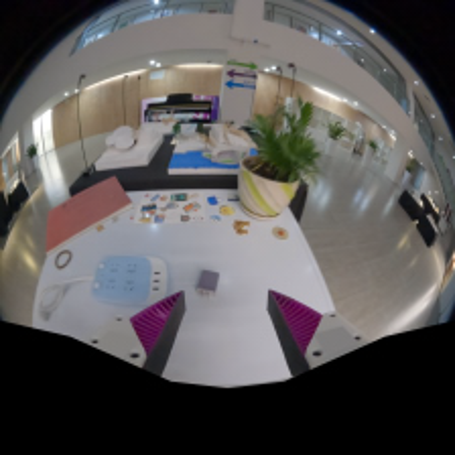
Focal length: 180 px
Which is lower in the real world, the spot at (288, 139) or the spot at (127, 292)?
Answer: It's the spot at (127, 292).
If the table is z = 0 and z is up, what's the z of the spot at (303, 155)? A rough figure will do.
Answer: Its height is 232 millimetres.
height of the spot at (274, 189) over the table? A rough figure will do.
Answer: It's 134 millimetres up.
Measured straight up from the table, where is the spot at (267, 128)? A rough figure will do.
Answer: Its height is 272 millimetres.
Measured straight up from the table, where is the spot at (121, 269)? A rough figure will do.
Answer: It's 35 millimetres up.
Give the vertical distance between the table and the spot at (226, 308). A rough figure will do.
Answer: Its height is 0 millimetres.
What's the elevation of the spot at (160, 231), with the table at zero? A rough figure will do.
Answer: It's 0 millimetres up.
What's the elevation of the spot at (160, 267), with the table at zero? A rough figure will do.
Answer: Its height is 21 millimetres.
